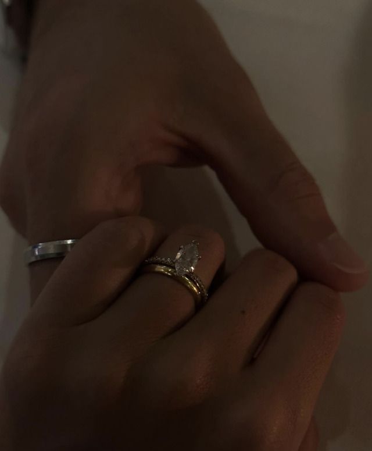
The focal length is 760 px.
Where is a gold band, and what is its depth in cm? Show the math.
Pixel: (178, 278)
Opposite edges: (147, 264), (204, 299)
Apparent size = sqrt((204 - 147)^2 + (299 - 264)^2) = 67 px
Real size: about 1.9 cm
Depth = focal length * real size / apparent size = 760 * 1.9 / 67 = 21.6 cm
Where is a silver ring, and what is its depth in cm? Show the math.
Pixel: (48, 250)
Opposite edges: (24, 256), (78, 240)
Apparent size = sqrt((78 - 24)^2 + (256 - 240)^2) = 56 px
Real size: about 1.8 cm
Depth = focal length * real size / apparent size = 760 * 1.8 / 56 = 24.4 cm
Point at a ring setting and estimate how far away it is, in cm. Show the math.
Pixel: (181, 270)
Opposite edges: (151, 256), (207, 292)
Apparent size = sqrt((207 - 151)^2 + (292 - 256)^2) = 67 px
Real size: about 1.9 cm
Depth = focal length * real size / apparent size = 760 * 1.9 / 67 = 21.6 cm
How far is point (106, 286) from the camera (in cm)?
21.1
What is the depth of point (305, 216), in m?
0.236
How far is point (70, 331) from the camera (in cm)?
20.4
